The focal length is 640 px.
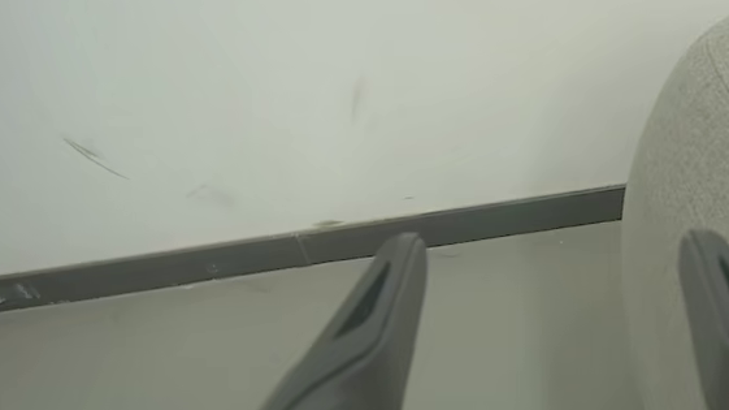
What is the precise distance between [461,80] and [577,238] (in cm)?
22.9

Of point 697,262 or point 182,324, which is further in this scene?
point 182,324

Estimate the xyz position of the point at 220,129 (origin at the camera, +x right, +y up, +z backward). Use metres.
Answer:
(-0.135, 0.072, -0.696)

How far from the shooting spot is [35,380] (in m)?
0.755

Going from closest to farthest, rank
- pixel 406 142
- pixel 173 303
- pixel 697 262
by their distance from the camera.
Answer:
pixel 697 262 < pixel 406 142 < pixel 173 303

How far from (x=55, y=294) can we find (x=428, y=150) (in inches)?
18.88

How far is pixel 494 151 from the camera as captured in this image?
67.3 cm

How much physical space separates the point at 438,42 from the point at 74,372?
20.18 inches

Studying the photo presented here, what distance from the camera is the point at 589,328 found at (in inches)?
23.93

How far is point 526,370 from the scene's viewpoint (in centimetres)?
58.8

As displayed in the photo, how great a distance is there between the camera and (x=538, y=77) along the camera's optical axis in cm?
61.7

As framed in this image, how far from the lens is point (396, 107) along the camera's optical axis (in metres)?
0.657

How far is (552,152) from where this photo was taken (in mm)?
664

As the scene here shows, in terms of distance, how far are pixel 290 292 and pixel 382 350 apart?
68.7cm

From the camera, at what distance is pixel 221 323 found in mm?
751

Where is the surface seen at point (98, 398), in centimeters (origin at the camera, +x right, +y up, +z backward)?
(-26.3, -19.7, -70.8)

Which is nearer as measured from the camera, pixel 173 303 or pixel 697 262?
pixel 697 262

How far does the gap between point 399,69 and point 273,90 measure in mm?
121

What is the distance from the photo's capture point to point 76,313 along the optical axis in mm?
829

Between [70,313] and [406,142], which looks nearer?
[406,142]

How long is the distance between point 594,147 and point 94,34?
1.561 feet

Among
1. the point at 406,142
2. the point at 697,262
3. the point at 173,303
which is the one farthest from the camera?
the point at 173,303

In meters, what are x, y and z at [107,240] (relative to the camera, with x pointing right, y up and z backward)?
(-0.276, -0.042, -0.797)
